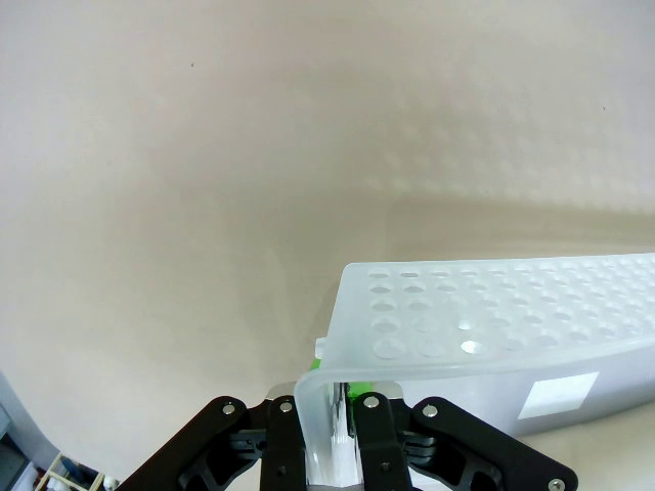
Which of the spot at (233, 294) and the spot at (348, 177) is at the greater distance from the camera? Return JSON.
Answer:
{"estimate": "spot at (233, 294)"}
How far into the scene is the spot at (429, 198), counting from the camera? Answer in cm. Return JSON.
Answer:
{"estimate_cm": 15.4}
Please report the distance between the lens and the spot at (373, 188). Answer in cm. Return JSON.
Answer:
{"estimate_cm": 15.5}
